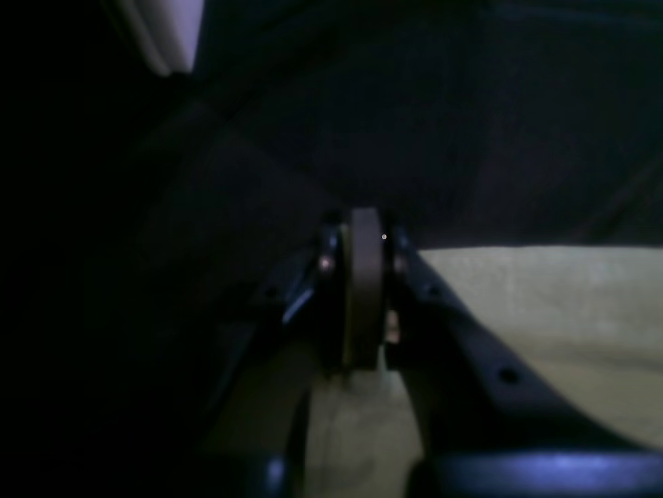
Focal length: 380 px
Comparing how far the spot at pixel (135, 270) and the spot at pixel (636, 115) are from the camera, the farther is the spot at pixel (636, 115).
The camera sees the spot at pixel (332, 153) at a depth of 21.3 centimetres.
The photo places the spot at pixel (507, 273) at a depth of 20.4 centimetres.
Looking through the camera, the spot at pixel (572, 129) is about 22.3 centimetres away.
The camera sees the spot at pixel (572, 76) at a depth of 23.1 centimetres.
The estimated depth of the spot at pixel (510, 25) from the camera is 23.5 centimetres.
